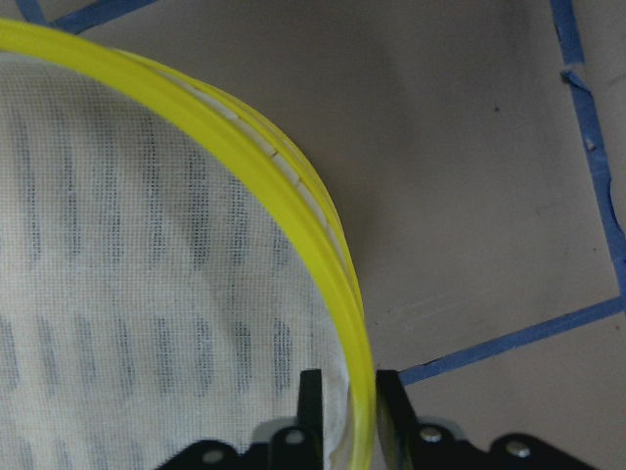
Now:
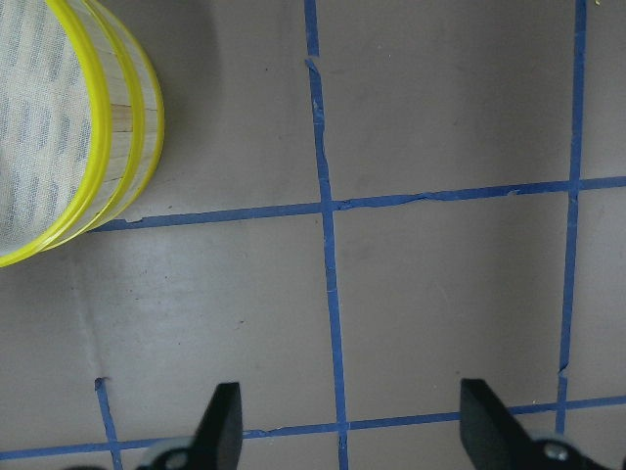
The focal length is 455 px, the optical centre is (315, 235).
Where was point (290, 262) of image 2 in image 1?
[580, 397]
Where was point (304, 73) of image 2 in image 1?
[563, 96]
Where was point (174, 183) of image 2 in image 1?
[377, 327]
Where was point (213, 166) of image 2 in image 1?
[435, 286]
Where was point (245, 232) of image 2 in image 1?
[503, 371]
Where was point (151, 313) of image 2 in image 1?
out of view
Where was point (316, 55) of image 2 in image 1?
[579, 60]
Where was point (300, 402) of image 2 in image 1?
out of view
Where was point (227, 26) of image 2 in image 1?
[420, 56]
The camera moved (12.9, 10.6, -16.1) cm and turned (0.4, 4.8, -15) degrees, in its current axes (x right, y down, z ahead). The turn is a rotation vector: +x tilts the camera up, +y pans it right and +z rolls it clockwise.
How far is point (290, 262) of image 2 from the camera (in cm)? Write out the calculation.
In image 1: (580, 397)
Lens distortion: small
With the camera's turn undone = (580, 397) rotated by (-0.4, -4.8, 15) degrees = (484, 450)
Parallax in x = 484 - 290 = 194 px
Pixels from centre = 484 - 315 = 169 px
Depth = (focal length * move right - pixels from centre * move ahead) / parallax = (455 * 12.9 - 169 * (-16.1)) / 194 = (5869.5 - (-2720.9)) / 194 = 8590.4 / 194 = 44.3 cm
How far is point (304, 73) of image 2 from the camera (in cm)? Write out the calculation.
In image 1: (563, 96)
Lens distortion: small
With the camera's turn undone = (563, 96) rotated by (-0.4, -4.8, 15) degrees = (541, 166)
Parallax in x = 541 - 304 = 237 px
Pixels from centre = 541 - 315 = 226 px
Depth = (focal length * move right - pixels from centre * move ahead) / parallax = (455 * 12.9 - 226 * (-16.1)) / 237 = (5869.5 - (-3638.6)) / 237 = 9508.1 / 237 = 40.1 cm
